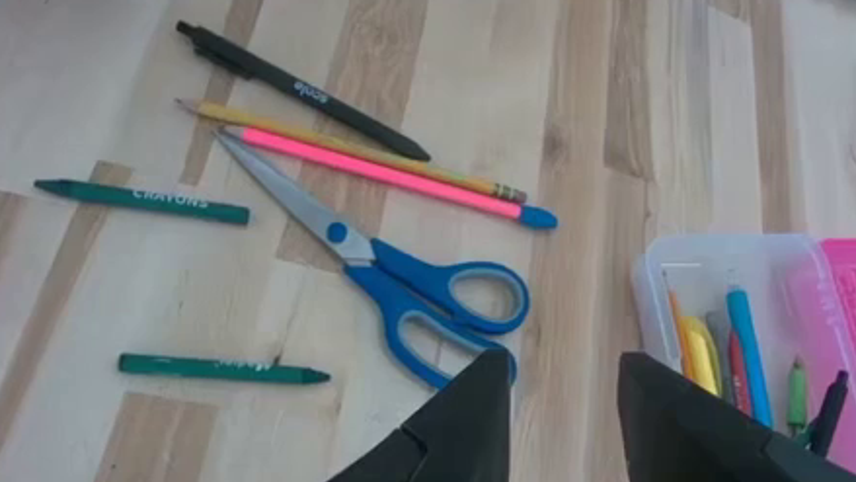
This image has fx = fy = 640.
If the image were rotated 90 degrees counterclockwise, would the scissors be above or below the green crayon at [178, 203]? Above.
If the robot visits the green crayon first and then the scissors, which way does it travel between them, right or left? Right.
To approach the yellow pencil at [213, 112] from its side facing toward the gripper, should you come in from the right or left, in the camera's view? Right.
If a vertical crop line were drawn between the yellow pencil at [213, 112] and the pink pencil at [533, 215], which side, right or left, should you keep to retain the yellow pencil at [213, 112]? Left.
